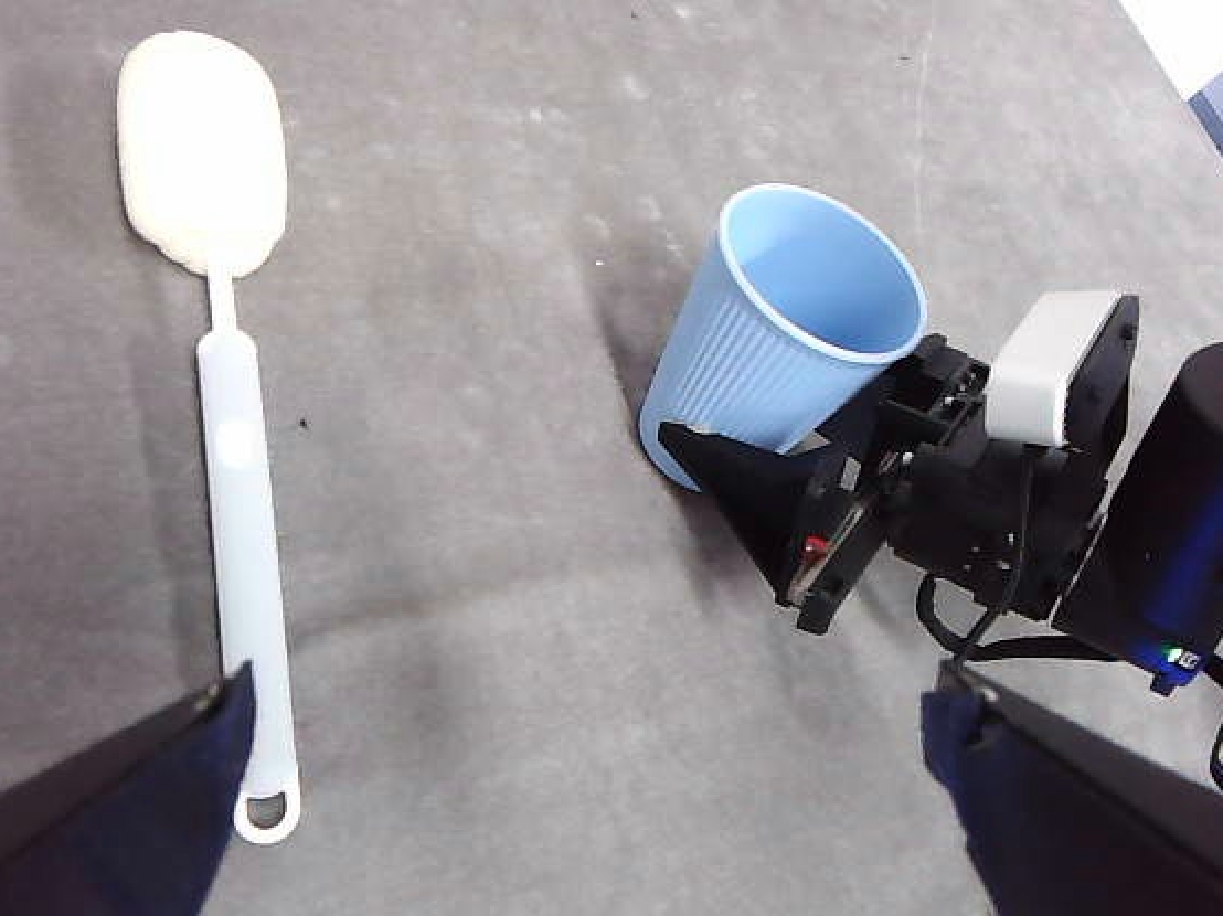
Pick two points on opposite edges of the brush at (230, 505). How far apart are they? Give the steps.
True span ≈ 27.3 cm
Edges: (191, 32), (259, 844)
Span in the image = sqrt((259 - 191)^2 + (844 - 32)^2) = 815 px
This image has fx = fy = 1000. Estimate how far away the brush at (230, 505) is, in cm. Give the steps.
Distance = focal length * true span / span in the image = 1000 * 27.3 / 815 = 33.5 cm
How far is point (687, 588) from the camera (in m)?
0.404
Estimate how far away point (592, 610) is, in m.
0.379
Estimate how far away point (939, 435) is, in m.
0.351
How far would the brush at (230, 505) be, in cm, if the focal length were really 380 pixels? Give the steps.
Distance = focal length * true span / span in the image = 380 * 27.3 / 815 = 12.7 cm
